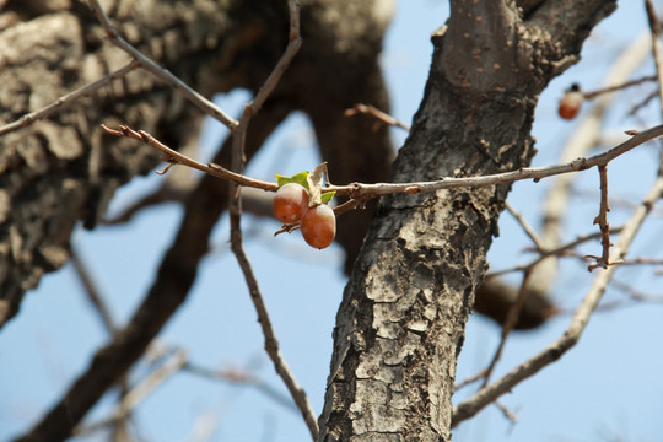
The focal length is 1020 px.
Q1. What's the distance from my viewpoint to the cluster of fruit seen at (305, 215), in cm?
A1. 41.8

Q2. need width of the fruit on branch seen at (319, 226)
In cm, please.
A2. 1.5

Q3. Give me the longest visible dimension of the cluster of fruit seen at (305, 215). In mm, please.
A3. 30

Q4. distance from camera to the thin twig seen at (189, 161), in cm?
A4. 39.8

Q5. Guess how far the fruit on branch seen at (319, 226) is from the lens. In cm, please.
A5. 41.5

